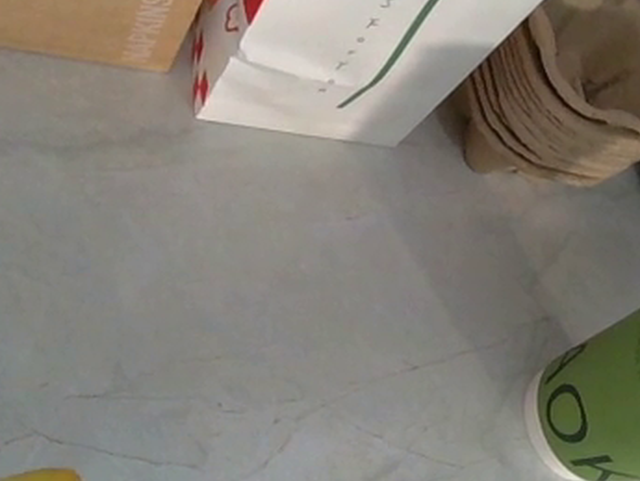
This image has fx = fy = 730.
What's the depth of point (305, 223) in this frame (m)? 0.356 m
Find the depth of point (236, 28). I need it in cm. 30.8 cm
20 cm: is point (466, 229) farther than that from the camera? Yes
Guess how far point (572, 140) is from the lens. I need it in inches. 13.9 in
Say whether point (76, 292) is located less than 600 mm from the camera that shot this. Yes
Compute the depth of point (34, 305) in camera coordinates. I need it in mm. 288 mm
